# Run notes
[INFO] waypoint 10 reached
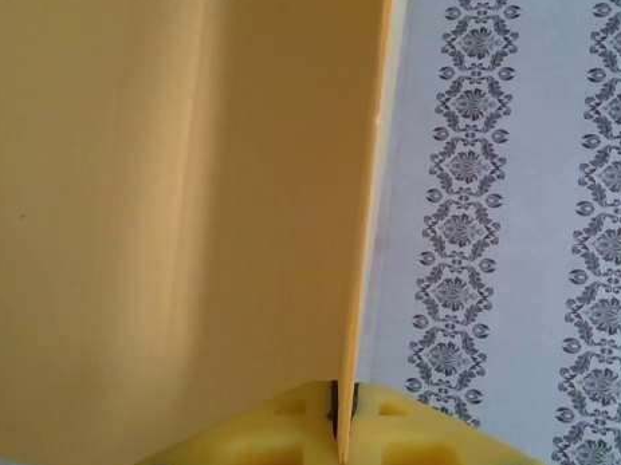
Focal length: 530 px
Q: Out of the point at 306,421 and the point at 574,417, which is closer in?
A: point at 306,421
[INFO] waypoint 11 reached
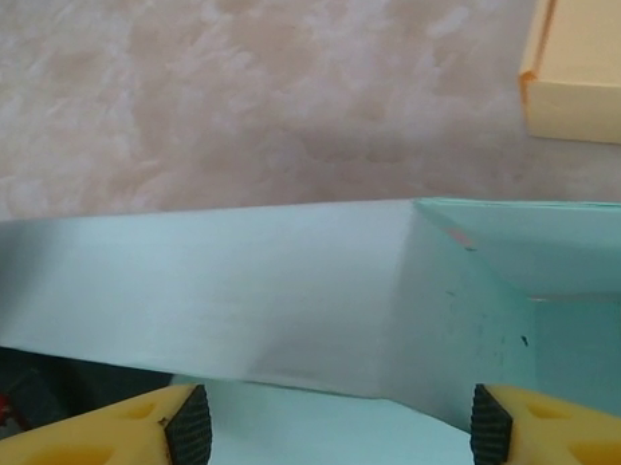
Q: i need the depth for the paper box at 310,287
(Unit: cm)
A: 10.2
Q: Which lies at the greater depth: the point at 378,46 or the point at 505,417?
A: point at 378,46
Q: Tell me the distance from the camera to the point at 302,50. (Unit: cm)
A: 32.0
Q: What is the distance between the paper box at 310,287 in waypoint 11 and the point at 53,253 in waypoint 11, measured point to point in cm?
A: 8.6
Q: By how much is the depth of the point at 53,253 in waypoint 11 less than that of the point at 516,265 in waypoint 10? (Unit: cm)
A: 31.7
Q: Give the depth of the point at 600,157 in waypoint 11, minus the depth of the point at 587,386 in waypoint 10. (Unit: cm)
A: -21.6
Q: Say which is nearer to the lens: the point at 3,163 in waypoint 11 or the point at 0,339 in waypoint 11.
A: point at 0,339 in waypoint 11
